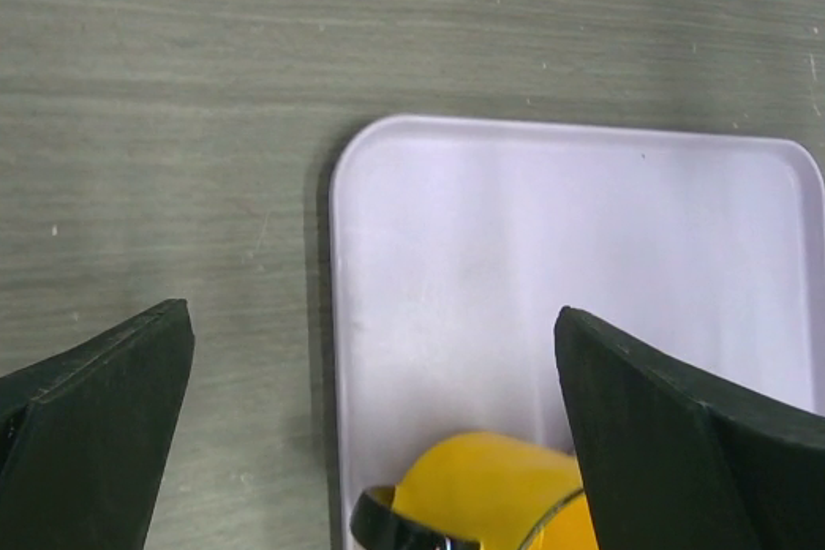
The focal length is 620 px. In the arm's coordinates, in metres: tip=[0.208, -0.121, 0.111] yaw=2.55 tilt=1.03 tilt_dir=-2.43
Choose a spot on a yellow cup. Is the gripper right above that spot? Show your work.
Yellow cup: at (484, 534)
Going straight down, the gripper lands at: (269, 307)
Offset right in the image ≈ 0.050 m
Offset up in the image ≈ -0.067 m
Image right, in the arm's axes = (cos(yaw), sin(yaw)) = (cos(2.55), sin(2.55)) = (-0.830, 0.558)
Image up, in the arm's axes = (-sin(yaw), cos(yaw)) = (-0.558, -0.830)
Move = offset right × image right + offset up × image up = 0.050 × (-0.830, 0.558) + (-0.067) × (-0.558, -0.830) = (-0.004, 0.084) m
Goal = tip + move = (0.208, -0.121) + (-0.004, 0.084) = (0.204, -0.037) m
Length of the move = √((-0.004)² + 0.084²) = 0.084 m
Lined up (within 0.02 m)? 0.084 ≥ 0.02, so no
